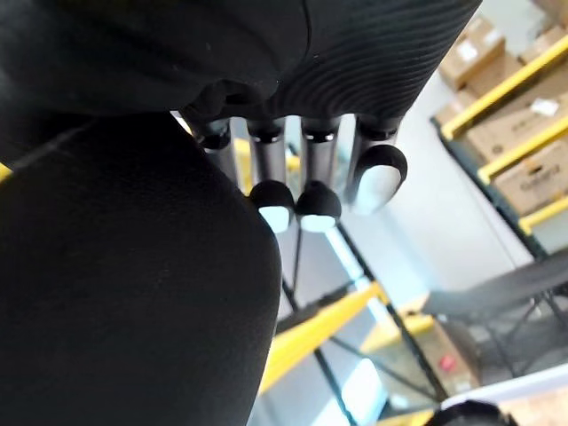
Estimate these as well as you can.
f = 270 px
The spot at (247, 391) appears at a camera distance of 0.080 m.
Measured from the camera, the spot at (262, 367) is 0.087 m away.
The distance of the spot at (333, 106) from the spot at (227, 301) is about 0.067 m.
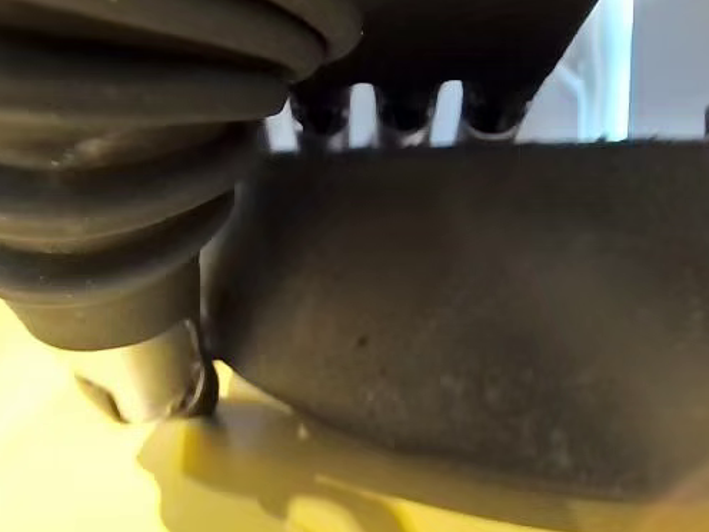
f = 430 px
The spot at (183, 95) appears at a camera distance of 0.052 m.
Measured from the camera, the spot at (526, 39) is 0.078 m away.
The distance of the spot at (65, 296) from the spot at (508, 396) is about 0.073 m.
